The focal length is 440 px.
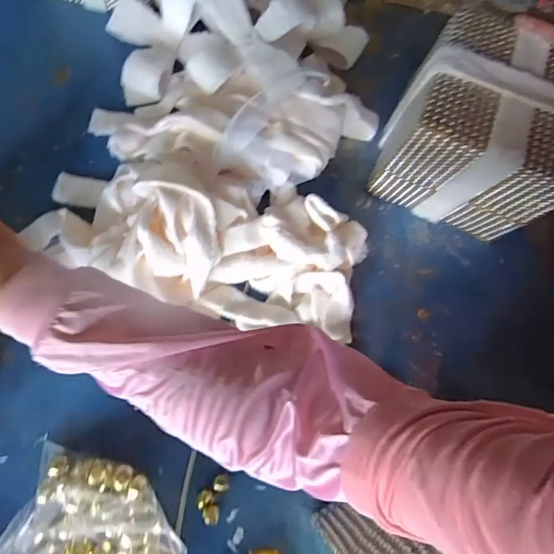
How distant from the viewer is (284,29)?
665 millimetres

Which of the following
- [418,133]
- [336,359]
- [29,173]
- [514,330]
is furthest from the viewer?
[514,330]

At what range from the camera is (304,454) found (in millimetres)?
307

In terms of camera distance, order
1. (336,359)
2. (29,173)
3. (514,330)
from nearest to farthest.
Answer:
(336,359) → (29,173) → (514,330)

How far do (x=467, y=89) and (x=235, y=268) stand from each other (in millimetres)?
370

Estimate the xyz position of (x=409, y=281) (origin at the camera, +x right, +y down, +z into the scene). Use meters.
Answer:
(0.190, 0.000, 0.688)

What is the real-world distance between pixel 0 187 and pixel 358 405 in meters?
0.599

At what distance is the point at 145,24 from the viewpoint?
67.7cm

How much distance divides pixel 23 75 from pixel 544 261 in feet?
2.960

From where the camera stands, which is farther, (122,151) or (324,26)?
(324,26)

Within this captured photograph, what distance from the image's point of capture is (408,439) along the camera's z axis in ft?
0.882

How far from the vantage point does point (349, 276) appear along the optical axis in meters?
0.664

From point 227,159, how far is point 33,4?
493 mm

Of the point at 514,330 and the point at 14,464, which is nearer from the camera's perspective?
the point at 14,464

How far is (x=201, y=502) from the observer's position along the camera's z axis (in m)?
0.578

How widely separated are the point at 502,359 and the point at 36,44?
0.901 meters

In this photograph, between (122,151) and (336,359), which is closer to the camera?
(336,359)

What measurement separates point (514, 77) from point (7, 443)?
30.57 inches

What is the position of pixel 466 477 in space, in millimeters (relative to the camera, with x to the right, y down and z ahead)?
(90, 94, 246)

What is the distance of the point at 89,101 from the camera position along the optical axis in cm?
68.3

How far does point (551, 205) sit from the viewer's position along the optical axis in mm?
572

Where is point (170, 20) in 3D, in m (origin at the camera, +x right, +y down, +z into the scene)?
(-0.177, -0.430, 0.677)

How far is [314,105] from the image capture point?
2.181 feet
